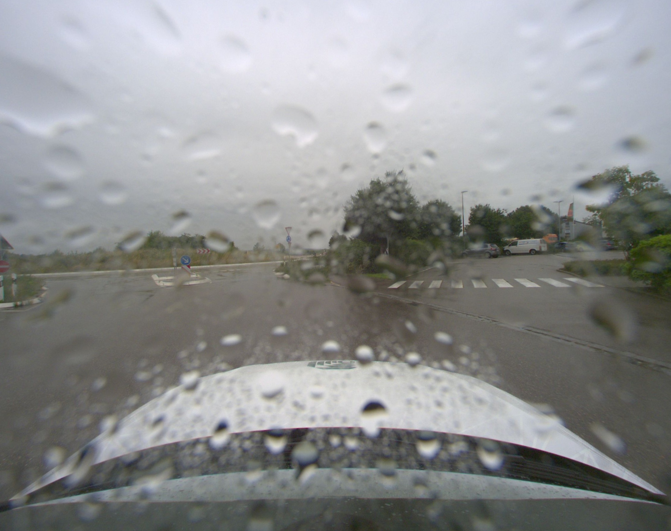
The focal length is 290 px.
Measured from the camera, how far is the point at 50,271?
2901 centimetres

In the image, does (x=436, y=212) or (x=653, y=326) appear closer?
(x=653, y=326)

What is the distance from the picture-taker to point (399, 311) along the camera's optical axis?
744cm

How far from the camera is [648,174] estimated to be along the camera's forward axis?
11.8m

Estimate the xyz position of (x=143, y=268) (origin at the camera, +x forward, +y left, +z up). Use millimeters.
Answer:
(30678, 20687, -267)

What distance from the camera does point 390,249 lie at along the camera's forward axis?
20.6 meters

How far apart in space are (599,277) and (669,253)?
161 inches

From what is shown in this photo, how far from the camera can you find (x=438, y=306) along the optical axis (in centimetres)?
797

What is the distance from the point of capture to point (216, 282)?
1801cm

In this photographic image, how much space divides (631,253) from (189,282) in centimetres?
1911

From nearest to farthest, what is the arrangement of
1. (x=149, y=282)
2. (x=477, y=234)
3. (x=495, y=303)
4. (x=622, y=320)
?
(x=622, y=320), (x=495, y=303), (x=149, y=282), (x=477, y=234)

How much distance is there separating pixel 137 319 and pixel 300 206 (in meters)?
19.7

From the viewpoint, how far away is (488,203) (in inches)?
1552

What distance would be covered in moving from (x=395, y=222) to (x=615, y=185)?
30.7 ft

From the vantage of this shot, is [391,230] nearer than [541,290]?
No

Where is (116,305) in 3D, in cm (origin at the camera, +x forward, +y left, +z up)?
(1060, 809, -144)

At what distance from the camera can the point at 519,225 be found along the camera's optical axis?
41409 mm

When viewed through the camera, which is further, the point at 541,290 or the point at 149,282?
the point at 149,282

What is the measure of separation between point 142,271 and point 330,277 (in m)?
22.8

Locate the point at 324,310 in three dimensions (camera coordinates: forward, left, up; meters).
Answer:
(7.93, 0.30, -1.19)

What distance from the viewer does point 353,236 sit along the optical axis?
24.7 m

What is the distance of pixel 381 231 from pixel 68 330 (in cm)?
1440

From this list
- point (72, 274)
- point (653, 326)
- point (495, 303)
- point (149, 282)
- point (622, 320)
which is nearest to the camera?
point (653, 326)
